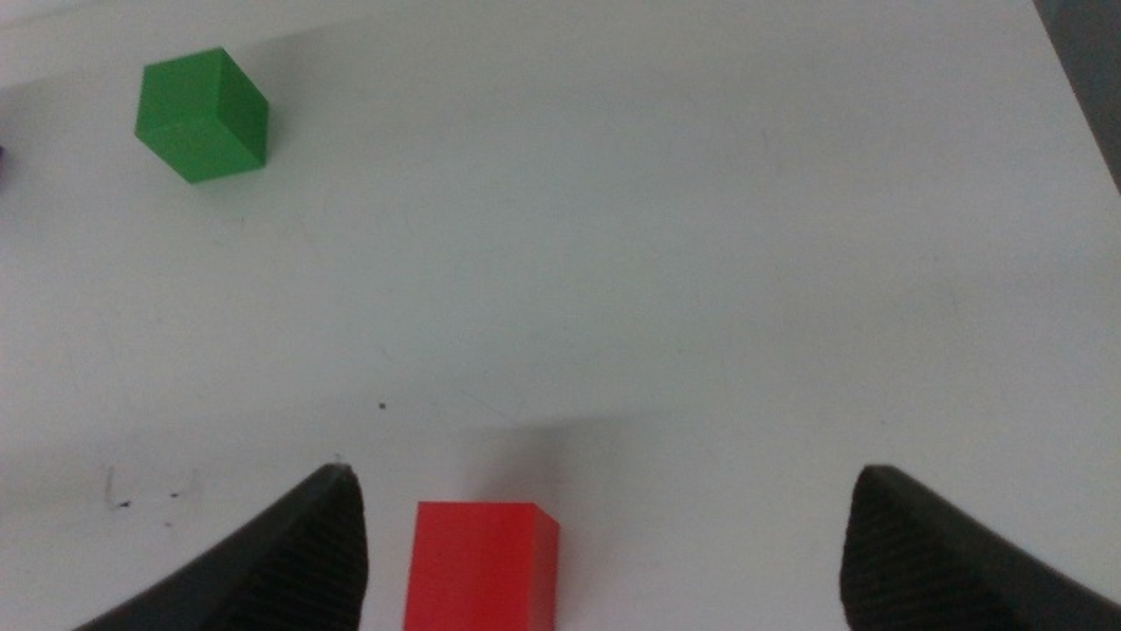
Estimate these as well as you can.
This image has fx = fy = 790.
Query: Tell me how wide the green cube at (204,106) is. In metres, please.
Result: 0.077
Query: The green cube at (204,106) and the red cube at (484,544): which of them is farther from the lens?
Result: green cube
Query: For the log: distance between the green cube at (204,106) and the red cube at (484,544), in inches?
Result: 11.6
